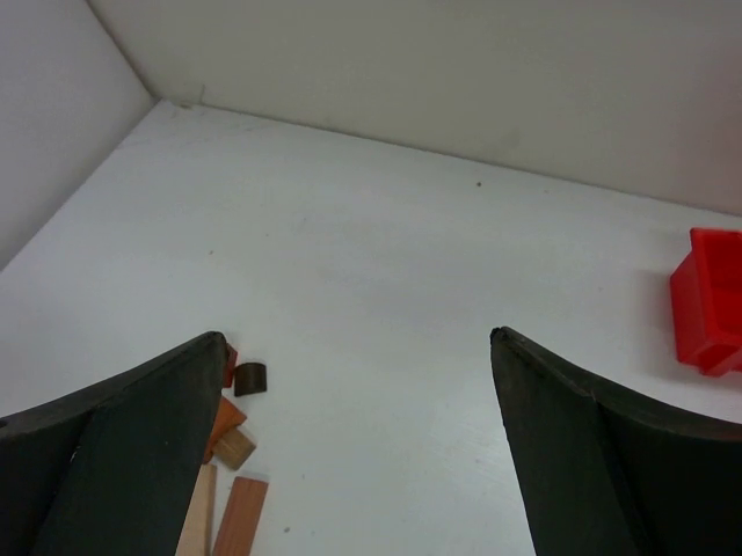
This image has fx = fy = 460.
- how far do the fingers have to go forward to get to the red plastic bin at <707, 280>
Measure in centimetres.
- approx. 17.6 cm
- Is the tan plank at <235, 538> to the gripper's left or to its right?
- left
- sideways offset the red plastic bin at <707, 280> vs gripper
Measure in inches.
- right 11.9 in
